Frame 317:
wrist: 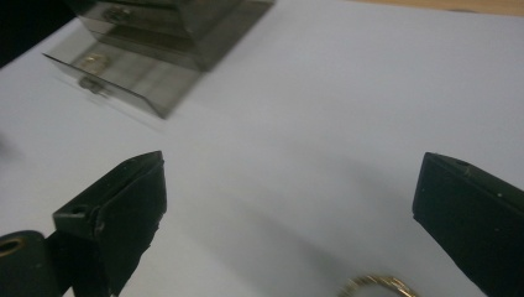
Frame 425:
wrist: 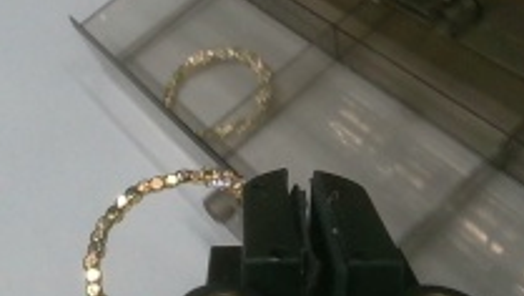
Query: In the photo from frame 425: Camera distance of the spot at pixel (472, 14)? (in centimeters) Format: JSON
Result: {"value_cm": 14.6}
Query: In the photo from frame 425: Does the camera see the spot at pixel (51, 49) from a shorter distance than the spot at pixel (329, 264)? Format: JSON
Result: {"value": false}
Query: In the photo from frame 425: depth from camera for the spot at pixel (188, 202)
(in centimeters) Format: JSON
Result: {"value_cm": 19.2}
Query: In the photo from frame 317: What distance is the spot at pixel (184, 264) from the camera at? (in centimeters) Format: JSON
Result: {"value_cm": 17.4}
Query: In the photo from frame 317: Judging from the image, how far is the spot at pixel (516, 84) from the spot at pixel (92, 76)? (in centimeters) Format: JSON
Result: {"value_cm": 36.9}
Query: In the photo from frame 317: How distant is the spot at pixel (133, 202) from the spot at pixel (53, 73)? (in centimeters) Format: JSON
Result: {"value_cm": 41.2}
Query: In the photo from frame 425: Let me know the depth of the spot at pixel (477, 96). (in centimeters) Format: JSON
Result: {"value_cm": 17.0}
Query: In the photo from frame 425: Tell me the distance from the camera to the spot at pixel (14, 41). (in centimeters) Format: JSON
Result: {"value_cm": 26.3}
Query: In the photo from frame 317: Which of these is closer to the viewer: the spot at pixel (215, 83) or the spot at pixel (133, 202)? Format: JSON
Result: {"value": "spot at pixel (133, 202)"}
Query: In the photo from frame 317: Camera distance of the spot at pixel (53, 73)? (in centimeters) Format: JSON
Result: {"value_cm": 37.0}
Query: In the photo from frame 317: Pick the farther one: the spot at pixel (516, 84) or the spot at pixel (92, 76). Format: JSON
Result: {"value": "spot at pixel (92, 76)"}
